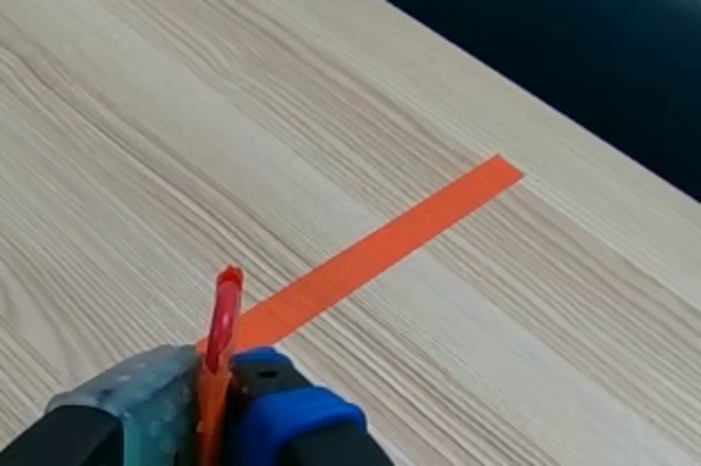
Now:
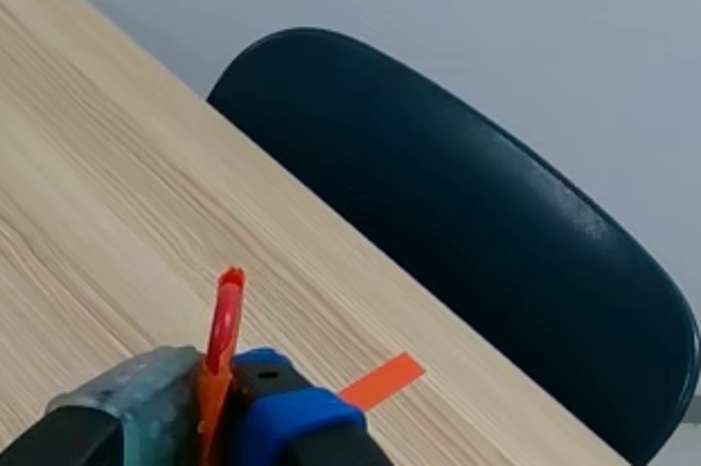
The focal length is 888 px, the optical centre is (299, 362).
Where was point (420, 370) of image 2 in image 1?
[519, 175]
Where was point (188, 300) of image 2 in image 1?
[222, 113]
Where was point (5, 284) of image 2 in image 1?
[3, 111]
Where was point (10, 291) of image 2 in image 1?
[9, 118]
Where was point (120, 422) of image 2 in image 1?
on the gripper
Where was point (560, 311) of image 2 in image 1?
[689, 92]
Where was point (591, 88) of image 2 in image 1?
out of view
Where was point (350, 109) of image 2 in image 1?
out of view
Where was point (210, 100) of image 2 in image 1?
out of view
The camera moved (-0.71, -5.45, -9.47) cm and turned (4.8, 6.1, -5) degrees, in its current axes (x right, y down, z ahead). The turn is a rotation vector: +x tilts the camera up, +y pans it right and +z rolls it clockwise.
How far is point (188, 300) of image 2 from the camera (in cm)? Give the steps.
Match in image 1: (222, 113)
Lens distortion: small
Without the rotation = (222, 113) rotated by (-4.8, -6.1, 5) degrees = (147, 179)
Shift in y = 179 − 300 = -121 px
Pixels from centre = 179 − 362 = -183 px
Depth = (focal length × move down − pixels from centre × move ahead) / shift = (888 × (-5.45) − (-183) × (-9.47)) / (-121) = (-4839.6 − 1733.01) / (-121) = -6572.61 / (-121) = 54.3 cm
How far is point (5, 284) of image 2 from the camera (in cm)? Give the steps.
Match in image 1: (3, 111)
Lens distortion: small
Without the rotation = (3, 111) rotated by (-4.8, -6.1, 5) degrees = (-78, 152)
Shift in y = 152 − 284 = -132 px
Pixels from centre = 152 − 362 = -210 px
Depth = (focal length × move down − pixels from centre × move ahead) / shift = (888 × (-5.45) − (-210) × (-9.47)) / (-132) = (-4839.6 − 1988.7) / (-132) = -6828.3 / (-132) = 51.7 cm
